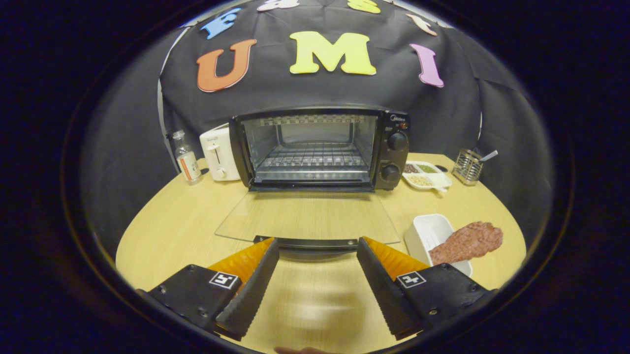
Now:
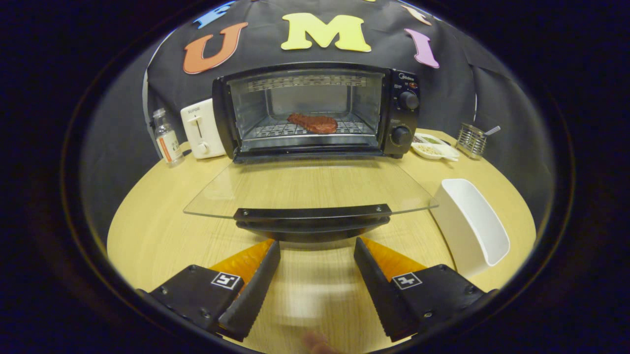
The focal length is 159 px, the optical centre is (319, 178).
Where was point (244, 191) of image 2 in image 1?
[257, 217]
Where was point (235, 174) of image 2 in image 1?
[249, 201]
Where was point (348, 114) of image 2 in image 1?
[350, 145]
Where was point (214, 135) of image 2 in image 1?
[231, 163]
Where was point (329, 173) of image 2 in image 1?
[326, 205]
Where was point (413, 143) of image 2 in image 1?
[406, 175]
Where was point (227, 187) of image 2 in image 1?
[243, 213]
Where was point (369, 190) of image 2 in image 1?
[356, 221]
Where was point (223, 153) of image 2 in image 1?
[239, 179]
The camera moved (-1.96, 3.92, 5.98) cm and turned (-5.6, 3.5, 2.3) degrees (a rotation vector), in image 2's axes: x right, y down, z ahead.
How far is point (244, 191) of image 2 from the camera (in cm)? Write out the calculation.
Match in image 1: (257, 217)
Lens distortion: too large to triangulate
Estimated depth ≈ 21.4 cm
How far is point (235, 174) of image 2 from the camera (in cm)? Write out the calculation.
Match in image 1: (249, 201)
Lens distortion: too large to triangulate
Estimated depth ≈ 25.2 cm
